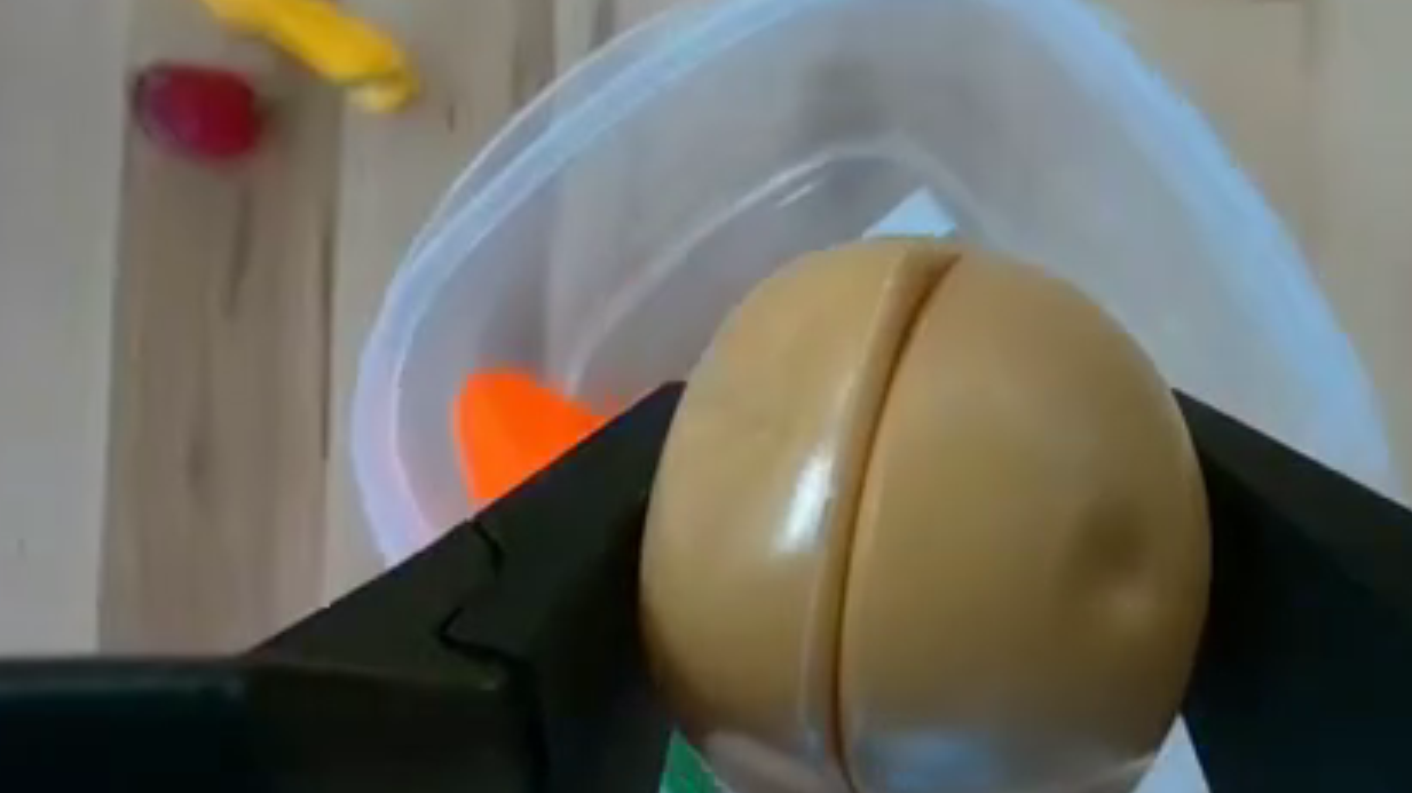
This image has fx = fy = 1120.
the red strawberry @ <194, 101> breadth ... 0.9 inches
